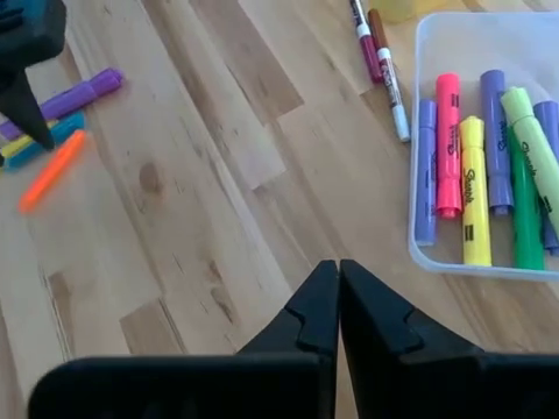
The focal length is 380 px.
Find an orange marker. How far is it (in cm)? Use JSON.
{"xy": [69, 150], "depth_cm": 34.5}
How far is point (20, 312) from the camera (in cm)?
30.6
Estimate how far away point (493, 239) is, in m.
0.28
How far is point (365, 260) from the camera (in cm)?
28.7
